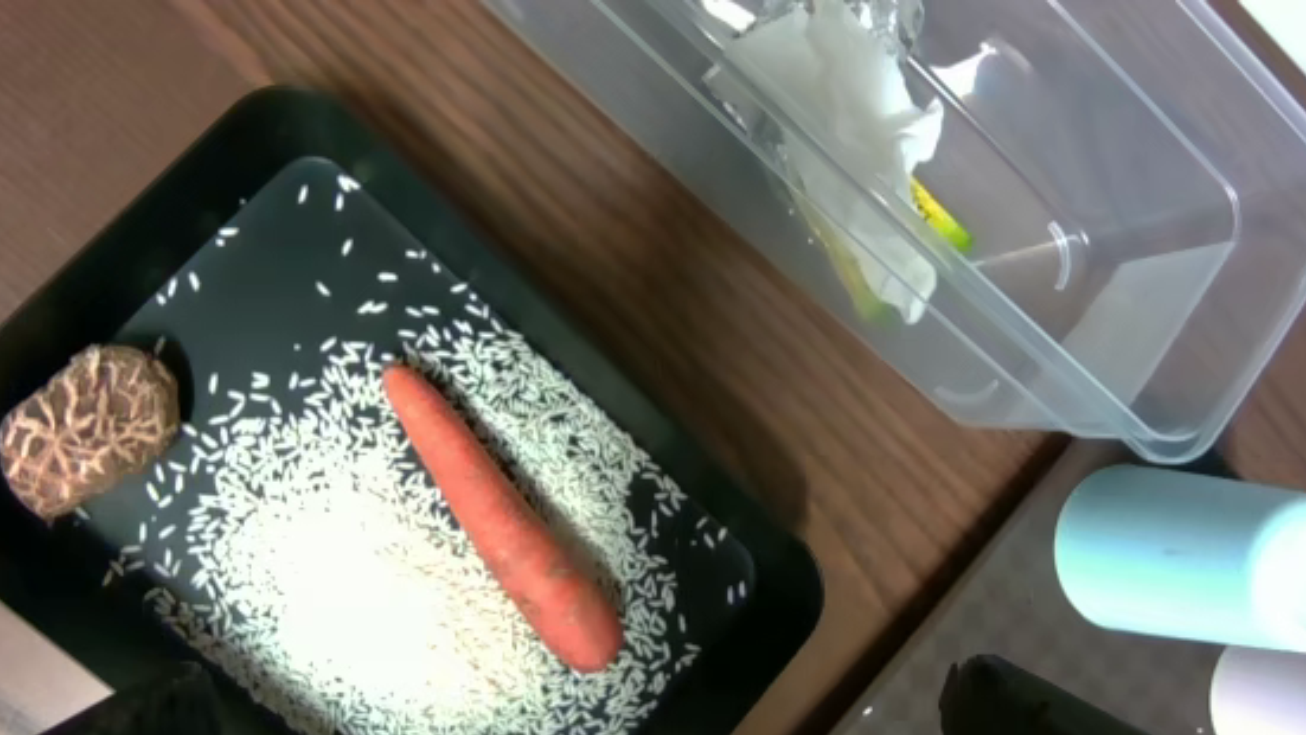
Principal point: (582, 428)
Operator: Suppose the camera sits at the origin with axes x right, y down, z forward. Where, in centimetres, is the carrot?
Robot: (-0.8, 6.2, 27.8)
